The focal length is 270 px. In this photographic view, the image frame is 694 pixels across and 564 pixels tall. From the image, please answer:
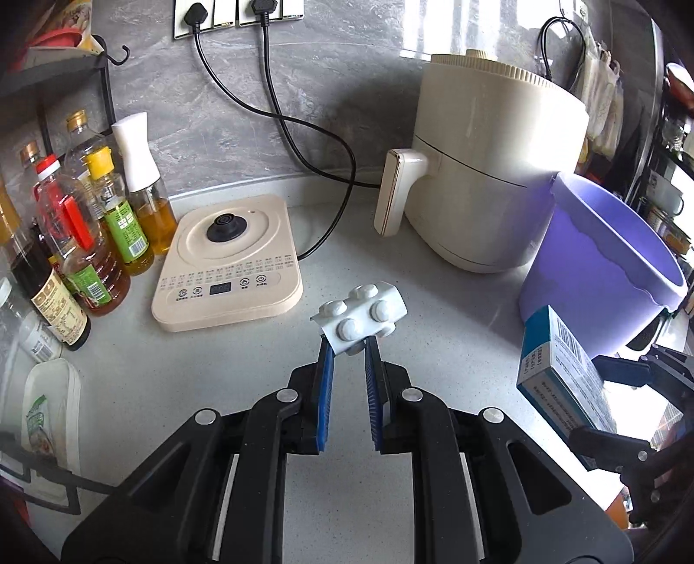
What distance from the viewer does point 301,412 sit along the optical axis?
7.8 centimetres

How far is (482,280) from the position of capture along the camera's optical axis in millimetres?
316

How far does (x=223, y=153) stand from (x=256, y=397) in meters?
0.339

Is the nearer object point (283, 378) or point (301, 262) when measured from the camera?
point (283, 378)

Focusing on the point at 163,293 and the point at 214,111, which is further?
the point at 214,111

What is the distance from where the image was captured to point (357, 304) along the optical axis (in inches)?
4.96

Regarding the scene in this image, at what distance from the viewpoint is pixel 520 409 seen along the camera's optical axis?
0.633 feet

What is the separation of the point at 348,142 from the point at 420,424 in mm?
410

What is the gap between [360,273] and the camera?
318mm

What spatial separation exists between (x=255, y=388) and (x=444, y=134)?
1.052 feet

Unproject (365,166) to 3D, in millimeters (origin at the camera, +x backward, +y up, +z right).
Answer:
(-424, 188, 33)

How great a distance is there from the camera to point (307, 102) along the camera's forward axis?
1.063 feet

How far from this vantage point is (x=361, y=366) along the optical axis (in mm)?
232

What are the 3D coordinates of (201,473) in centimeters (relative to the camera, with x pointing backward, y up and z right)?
(-4.7, -4.9, -3.7)

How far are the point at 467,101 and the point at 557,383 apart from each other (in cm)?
25.5

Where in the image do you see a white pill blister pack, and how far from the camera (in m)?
(360, 317), 0.122 m

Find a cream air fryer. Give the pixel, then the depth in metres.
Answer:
(486, 174), 0.229 metres

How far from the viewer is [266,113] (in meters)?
0.303

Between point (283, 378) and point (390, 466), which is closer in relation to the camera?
point (390, 466)
